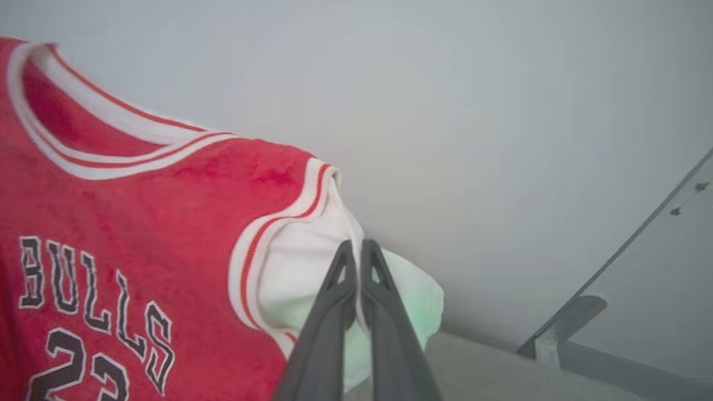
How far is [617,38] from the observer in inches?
7.33

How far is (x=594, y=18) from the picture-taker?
18.3cm

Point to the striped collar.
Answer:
(111, 134)

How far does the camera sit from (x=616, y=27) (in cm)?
18.2
